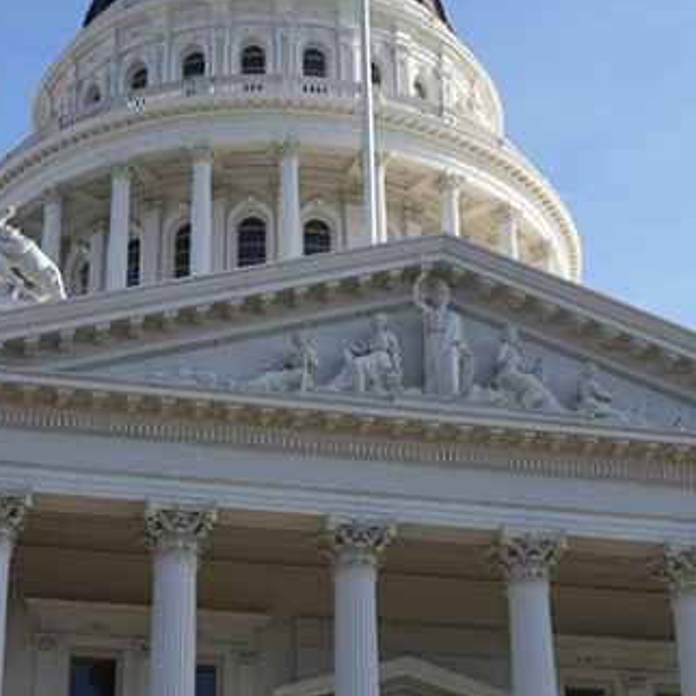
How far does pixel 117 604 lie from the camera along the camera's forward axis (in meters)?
31.8

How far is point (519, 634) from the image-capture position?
29.1 meters

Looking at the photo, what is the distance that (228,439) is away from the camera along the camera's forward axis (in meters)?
29.4

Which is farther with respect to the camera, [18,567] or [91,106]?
[91,106]

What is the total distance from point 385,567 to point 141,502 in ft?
18.3

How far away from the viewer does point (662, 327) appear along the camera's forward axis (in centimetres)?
3126

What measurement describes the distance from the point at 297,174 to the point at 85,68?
9.22 m

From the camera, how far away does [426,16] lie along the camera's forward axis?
57303mm

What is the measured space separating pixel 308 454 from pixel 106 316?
3663 mm

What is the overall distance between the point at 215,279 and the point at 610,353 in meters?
6.64

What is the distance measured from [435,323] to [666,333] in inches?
147

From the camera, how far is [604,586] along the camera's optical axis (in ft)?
110

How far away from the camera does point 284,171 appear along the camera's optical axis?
5098cm

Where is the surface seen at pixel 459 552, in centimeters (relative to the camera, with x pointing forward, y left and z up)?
(3122, -178, -327)

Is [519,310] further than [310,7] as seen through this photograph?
No

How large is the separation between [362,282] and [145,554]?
560 centimetres

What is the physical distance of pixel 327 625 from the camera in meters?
32.5

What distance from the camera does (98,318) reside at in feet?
95.2

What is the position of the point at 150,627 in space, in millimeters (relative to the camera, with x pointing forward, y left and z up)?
(31095, 3144, -4451)

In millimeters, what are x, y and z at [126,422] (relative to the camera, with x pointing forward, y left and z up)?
(29049, 3289, -1107)

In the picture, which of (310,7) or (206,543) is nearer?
(206,543)
